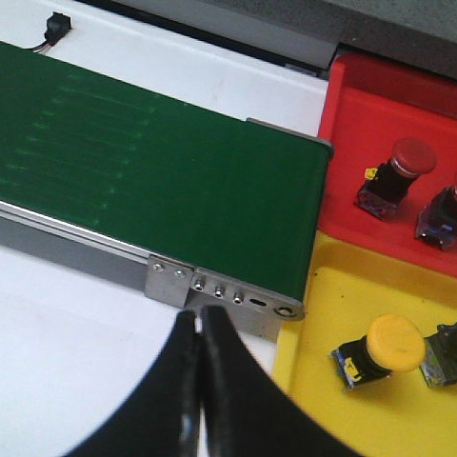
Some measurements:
Of the red button @ 414,156 and the red tray @ 381,102, the one in front from the camera's view is the red button.
Width-wise, the red button @ 414,156 comes in at 3.5 cm.
Of the yellow tray @ 395,416 and the yellow button @ 395,343, the one with the larger depth is the yellow tray.
The real-world width of the yellow button @ 395,343 is close to 3.6 cm.
The real-world distance between the yellow tray @ 395,416 and the red tray @ 381,102 is approximately 34.1 cm.
